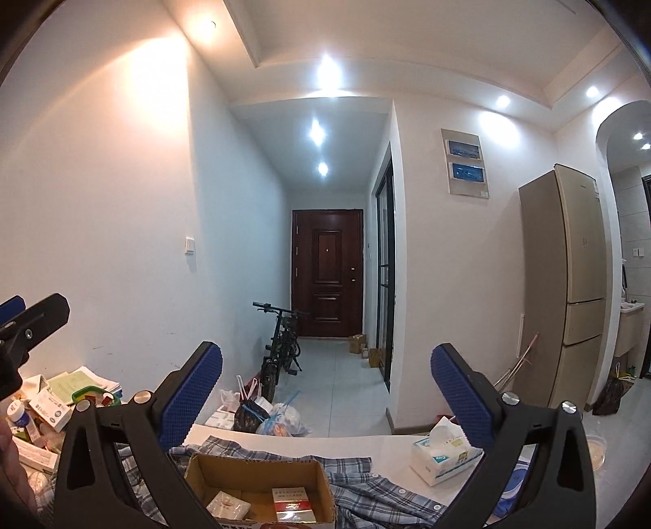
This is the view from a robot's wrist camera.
Is the point at 348,250 at less than 330 cm from the camera? Return a boolean.
False
From the camera's point of view, how much farther is the point at 271,223 than the point at 431,416, in centimeters?
160 cm.
If I'm looking through this camera, how far away is the point at 285,381, in centimeters?
240 cm.
which one is more distant the point at 292,452 or the point at 407,87
The point at 407,87.
Quick check: how far is the point at 257,83 from the point at 285,381, in centimeters?
268 cm.
